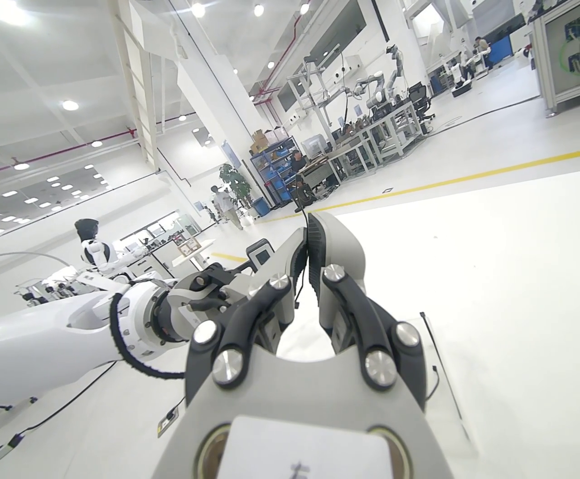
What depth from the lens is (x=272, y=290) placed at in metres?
0.08

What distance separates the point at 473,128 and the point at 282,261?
13.664 ft

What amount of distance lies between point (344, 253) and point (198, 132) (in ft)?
24.99

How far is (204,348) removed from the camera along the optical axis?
2.52 inches

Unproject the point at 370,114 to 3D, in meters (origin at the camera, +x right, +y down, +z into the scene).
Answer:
(1.262, -2.167, 3.996)

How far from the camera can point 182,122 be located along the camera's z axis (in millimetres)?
6168

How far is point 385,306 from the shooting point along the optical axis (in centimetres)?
31.4

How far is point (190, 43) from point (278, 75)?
8.699ft

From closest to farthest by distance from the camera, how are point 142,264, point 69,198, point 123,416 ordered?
point 123,416 < point 142,264 < point 69,198

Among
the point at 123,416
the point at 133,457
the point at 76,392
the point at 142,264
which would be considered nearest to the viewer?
the point at 133,457

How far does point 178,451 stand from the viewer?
44 millimetres

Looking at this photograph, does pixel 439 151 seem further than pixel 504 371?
Yes

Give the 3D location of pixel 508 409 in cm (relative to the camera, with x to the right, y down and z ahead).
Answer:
(16.5, 15.2, 16.4)

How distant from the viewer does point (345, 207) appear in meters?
3.09

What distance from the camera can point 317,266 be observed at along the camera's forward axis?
107mm

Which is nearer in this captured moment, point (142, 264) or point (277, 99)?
point (142, 264)

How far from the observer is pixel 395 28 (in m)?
4.82

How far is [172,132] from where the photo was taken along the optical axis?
6106mm

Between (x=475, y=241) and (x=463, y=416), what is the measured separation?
0.843 feet

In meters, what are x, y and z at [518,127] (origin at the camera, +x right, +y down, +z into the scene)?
(2.418, -1.105, 2.315)

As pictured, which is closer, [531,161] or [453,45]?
[531,161]

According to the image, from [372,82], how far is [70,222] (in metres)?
7.79

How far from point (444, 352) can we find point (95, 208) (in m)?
7.84
